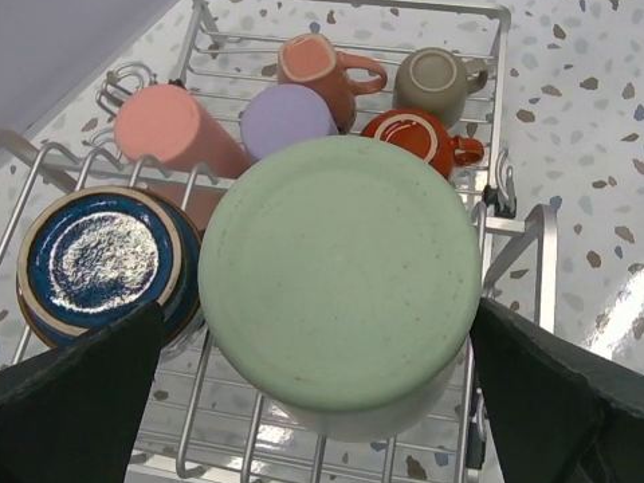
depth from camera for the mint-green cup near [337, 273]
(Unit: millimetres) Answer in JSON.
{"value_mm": 114}
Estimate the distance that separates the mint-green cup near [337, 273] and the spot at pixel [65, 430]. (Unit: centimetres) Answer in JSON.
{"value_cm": 6.0}
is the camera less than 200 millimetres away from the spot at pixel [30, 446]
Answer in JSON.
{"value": true}
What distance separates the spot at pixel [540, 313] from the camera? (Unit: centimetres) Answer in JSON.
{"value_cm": 22.1}
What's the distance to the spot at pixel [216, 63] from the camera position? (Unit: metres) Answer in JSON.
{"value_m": 0.568}
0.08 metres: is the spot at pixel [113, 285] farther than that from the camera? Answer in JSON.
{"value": true}
